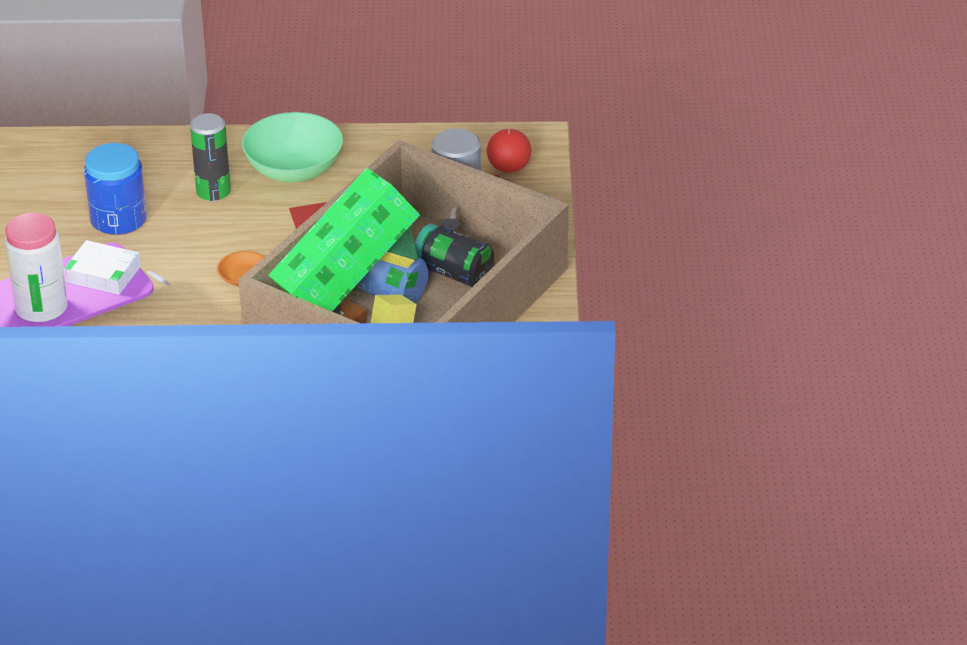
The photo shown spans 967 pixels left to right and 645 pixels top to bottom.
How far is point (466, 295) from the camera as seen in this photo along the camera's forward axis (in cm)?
377.8

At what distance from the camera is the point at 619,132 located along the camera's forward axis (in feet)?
18.12

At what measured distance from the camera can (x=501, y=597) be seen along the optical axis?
11.013 ft

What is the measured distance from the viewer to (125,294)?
377.3cm

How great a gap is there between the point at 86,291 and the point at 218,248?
332 millimetres

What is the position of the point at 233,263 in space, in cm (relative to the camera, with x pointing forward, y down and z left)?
(402.3, -8.7, 37.2)

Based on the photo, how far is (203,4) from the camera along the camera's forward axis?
590.4 centimetres

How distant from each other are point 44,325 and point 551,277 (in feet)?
2.46

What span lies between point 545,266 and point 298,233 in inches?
14.37

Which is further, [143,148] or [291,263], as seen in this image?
[143,148]

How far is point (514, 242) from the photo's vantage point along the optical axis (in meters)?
4.03

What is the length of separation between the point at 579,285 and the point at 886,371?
0.61 m

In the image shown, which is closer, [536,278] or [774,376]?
[536,278]

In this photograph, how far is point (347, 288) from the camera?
150.23 inches

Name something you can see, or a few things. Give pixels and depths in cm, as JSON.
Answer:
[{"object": "can", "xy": [210, 157], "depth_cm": 409.5}]

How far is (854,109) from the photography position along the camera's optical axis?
5581mm

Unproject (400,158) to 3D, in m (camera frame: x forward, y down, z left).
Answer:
(4.067, -0.246, 0.124)

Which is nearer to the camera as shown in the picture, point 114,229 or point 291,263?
point 291,263
